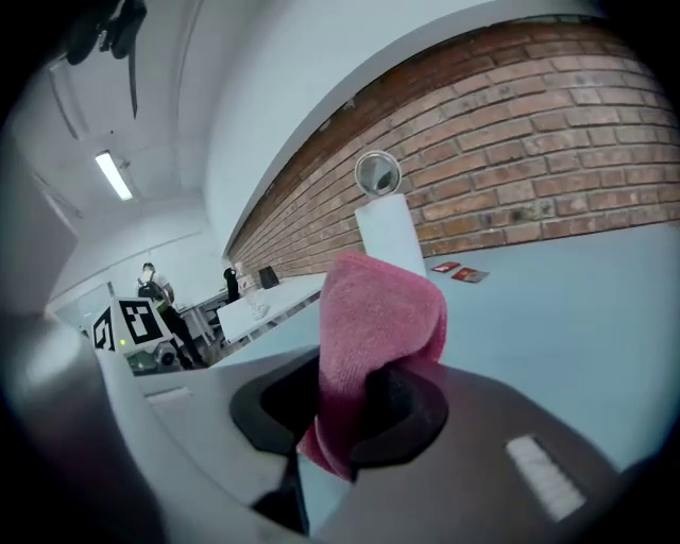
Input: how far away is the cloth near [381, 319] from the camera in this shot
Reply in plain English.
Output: The camera is separated from the cloth near [381, 319] by 0.081 meters.
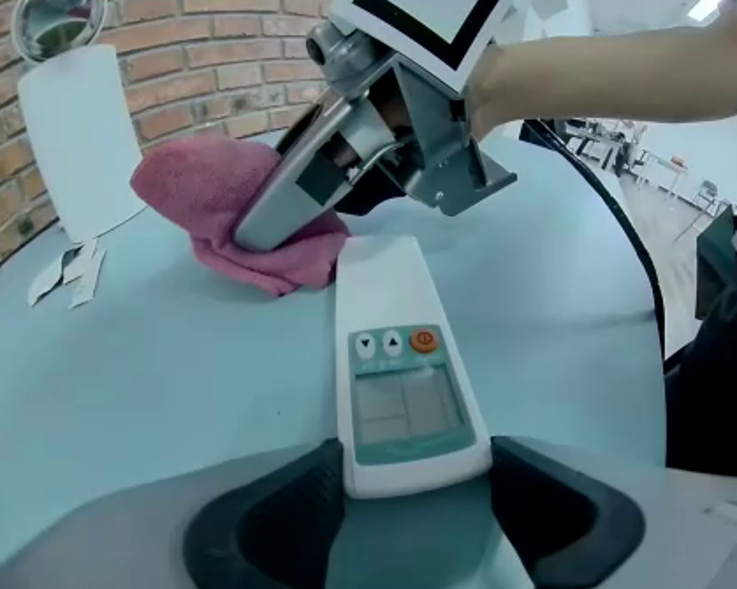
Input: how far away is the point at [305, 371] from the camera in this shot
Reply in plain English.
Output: The camera is separated from the point at [305, 371] by 0.132 meters.
